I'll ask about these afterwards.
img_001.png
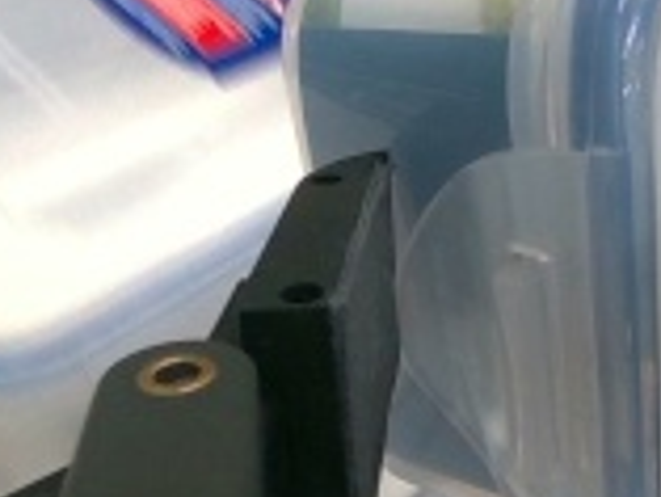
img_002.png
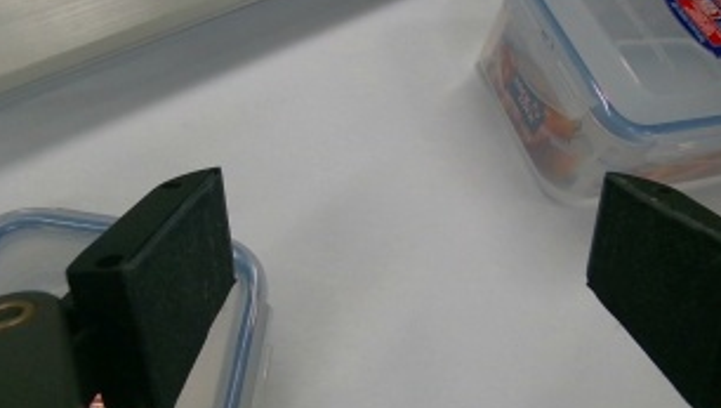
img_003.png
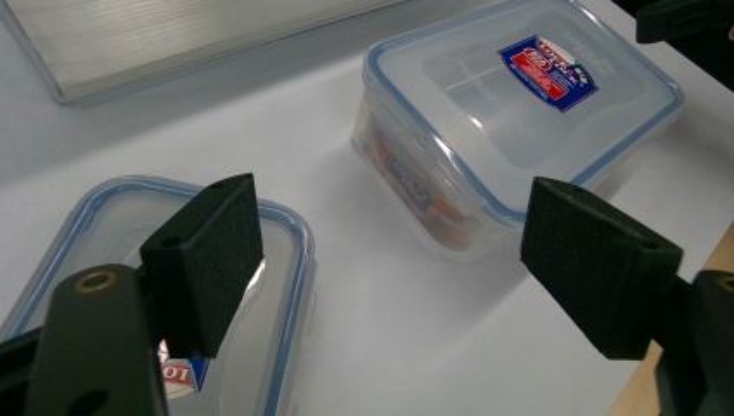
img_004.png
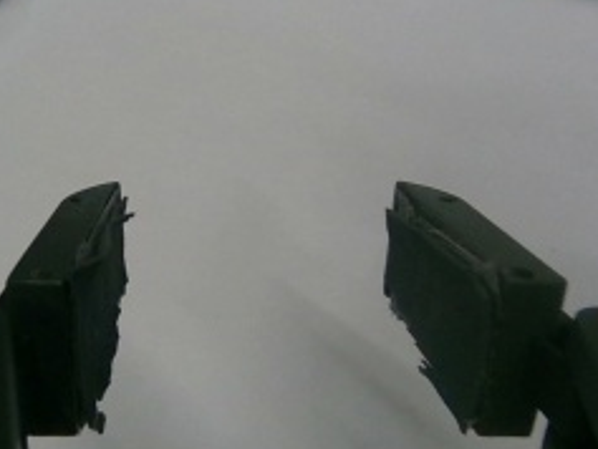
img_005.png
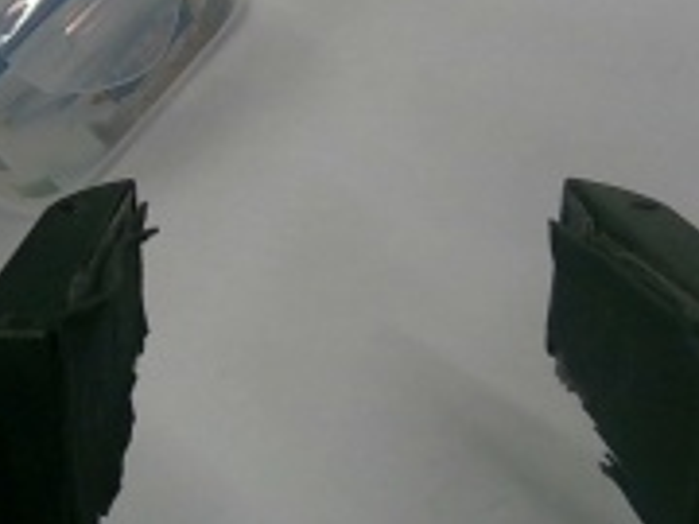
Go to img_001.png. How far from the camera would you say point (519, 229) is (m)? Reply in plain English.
Its depth is about 0.117 m.
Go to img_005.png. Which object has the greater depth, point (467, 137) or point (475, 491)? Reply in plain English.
My answer is point (467, 137).
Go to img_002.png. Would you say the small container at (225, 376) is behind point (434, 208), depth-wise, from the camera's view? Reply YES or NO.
NO
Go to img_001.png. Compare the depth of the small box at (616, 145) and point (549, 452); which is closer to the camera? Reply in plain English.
The small box at (616, 145).
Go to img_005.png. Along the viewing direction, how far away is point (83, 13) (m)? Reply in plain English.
Around 0.163 m.
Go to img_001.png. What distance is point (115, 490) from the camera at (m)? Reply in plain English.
Maybe 0.066 m.
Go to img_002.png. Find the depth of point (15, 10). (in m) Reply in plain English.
0.258 m.
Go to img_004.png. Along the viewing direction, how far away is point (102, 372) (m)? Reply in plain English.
0.081 m from the camera.
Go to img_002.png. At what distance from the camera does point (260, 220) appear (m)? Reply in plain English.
0.233 m, roughly.
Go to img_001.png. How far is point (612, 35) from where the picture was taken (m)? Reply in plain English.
Depth: 0.096 m.
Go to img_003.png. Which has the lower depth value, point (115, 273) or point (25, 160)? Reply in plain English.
Going with point (115, 273).
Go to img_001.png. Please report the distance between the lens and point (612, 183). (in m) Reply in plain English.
It's roughly 0.102 m from the lens.
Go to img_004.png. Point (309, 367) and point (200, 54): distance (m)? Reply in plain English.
Just about 0.138 m.
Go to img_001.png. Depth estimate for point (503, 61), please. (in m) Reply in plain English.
The depth is 0.108 m.
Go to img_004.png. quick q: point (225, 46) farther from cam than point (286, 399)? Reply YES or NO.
YES
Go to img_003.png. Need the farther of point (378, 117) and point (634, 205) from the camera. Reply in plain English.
Point (634, 205) is farther.
